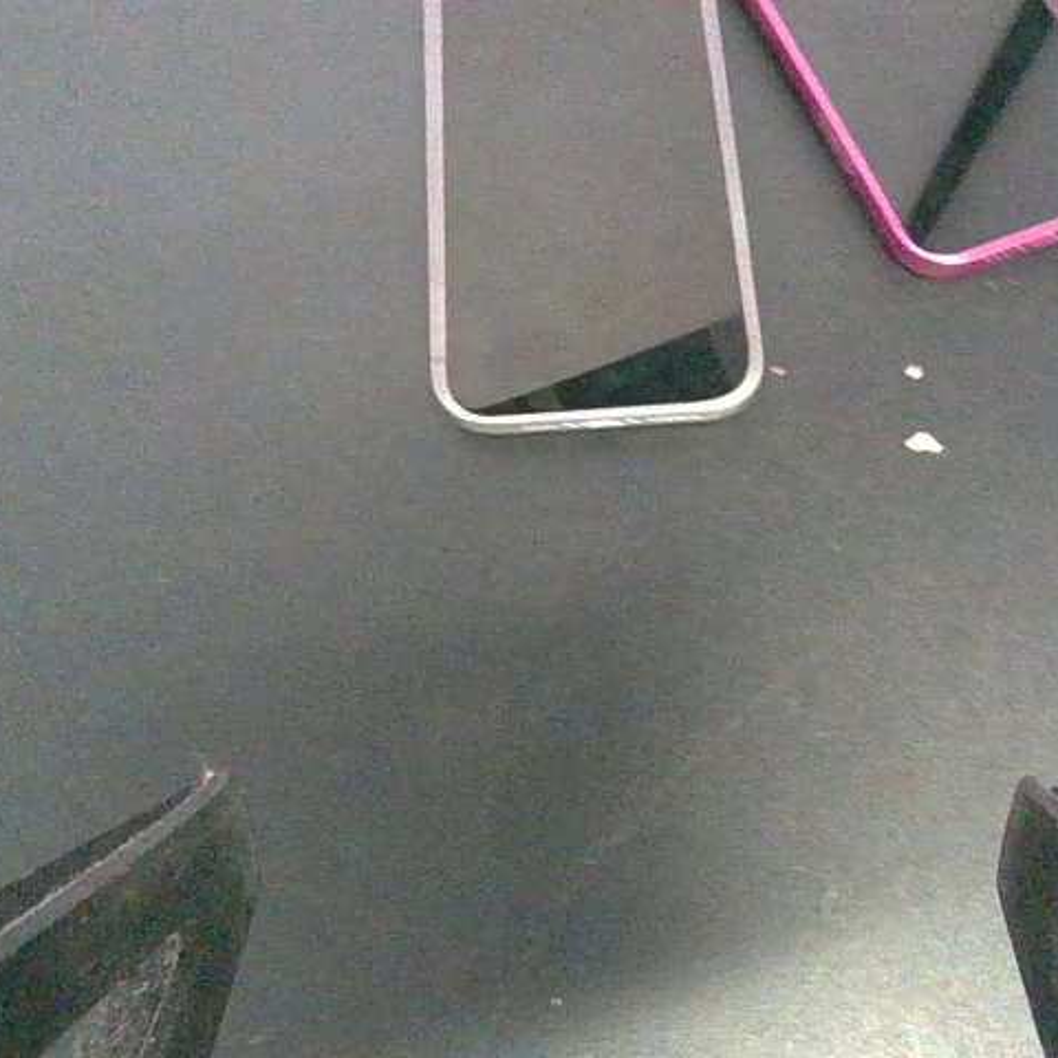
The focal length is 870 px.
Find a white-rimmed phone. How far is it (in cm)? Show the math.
Location: (591, 292)
Edge pixels: (429, 218), (744, 210)
Size in the image = √((744 - 429)² + (218 - 210)²) = 315 px
Physical size ≈ 7.6 cm
Distance from the camera = focal length · physical size / size in the image = 870 · 7.6 / 315 = 21.0 cm
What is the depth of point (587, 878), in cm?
16.4
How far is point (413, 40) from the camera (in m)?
0.23
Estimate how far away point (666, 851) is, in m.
0.17
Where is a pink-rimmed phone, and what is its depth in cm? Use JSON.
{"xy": [999, 148], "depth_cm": 21.2}
